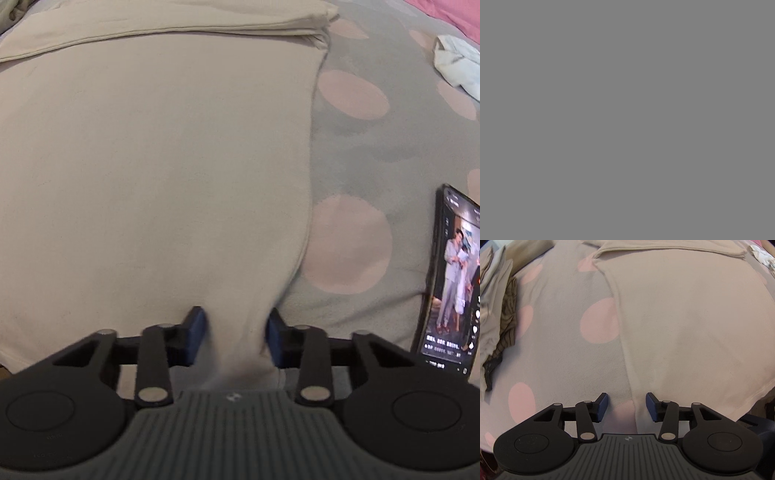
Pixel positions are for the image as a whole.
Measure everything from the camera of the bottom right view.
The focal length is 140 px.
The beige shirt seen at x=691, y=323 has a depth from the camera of 17.6 cm.
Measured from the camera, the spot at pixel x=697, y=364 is 16.5 cm away.
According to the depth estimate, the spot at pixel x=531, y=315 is 19.4 cm from the camera.
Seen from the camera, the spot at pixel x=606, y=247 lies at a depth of 18.7 cm.
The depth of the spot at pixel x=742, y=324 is 17.5 cm.
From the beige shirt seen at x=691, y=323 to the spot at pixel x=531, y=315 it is 27.1 cm.
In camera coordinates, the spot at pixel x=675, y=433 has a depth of 6.1 cm.
